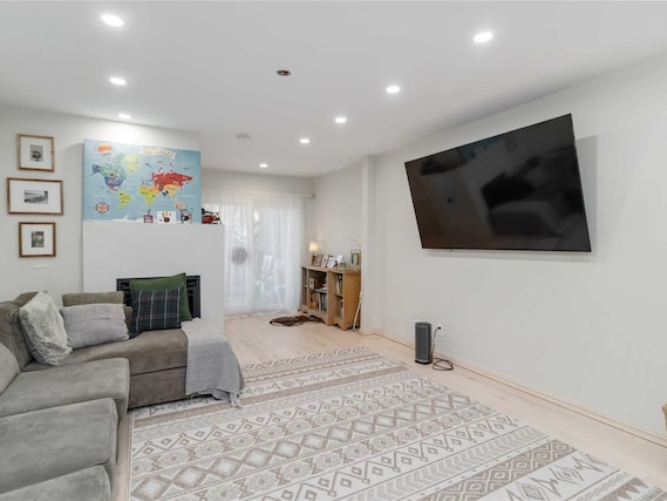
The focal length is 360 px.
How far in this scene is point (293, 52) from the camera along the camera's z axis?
2283mm

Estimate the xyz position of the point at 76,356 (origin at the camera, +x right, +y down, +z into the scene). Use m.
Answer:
(-1.88, 0.77, 2.56)

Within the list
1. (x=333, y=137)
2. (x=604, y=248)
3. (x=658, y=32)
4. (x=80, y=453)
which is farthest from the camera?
(x=333, y=137)

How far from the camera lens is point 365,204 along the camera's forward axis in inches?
199

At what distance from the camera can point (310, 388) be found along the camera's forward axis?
3.19 m

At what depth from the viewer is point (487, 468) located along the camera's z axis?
6.94 feet

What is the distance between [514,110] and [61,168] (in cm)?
426

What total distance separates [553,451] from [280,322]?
13.3 ft

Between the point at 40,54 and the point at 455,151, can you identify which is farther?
the point at 455,151

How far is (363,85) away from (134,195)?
8.41 feet

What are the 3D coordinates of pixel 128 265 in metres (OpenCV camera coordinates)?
(-2.10, 0.16, 3.60)

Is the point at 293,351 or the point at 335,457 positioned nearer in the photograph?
the point at 335,457

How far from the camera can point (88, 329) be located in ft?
9.13

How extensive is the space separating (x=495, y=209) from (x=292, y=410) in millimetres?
2442

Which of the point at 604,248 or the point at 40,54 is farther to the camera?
the point at 604,248

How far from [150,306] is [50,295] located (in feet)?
3.30

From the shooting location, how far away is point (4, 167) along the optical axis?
3126mm

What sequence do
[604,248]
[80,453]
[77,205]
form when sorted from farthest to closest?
[77,205] → [604,248] → [80,453]

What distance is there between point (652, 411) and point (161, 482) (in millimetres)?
3100

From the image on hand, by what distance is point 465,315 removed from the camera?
3.80 m

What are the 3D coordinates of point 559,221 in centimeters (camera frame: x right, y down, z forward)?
(174, -23, 284)

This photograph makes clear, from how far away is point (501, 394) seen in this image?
3.15m

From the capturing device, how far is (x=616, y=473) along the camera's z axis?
6.88ft
